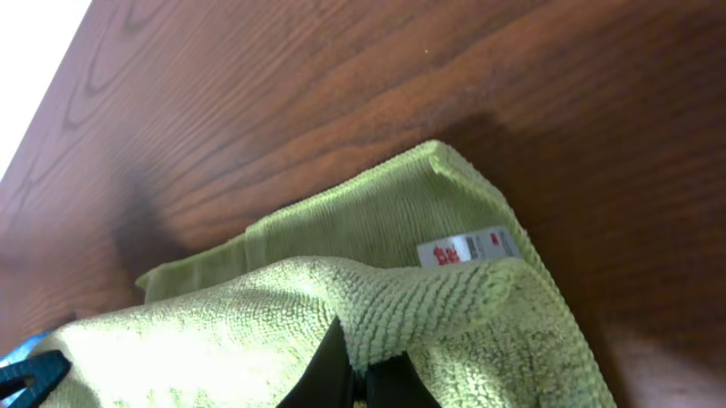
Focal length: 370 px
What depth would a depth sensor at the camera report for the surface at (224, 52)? Around 9.5 in
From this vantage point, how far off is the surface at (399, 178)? Around 5.8 in
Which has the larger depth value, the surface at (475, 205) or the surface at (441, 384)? The surface at (475, 205)
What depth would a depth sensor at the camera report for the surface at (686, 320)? Around 3.8 in
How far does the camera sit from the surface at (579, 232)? Around 4.4 in
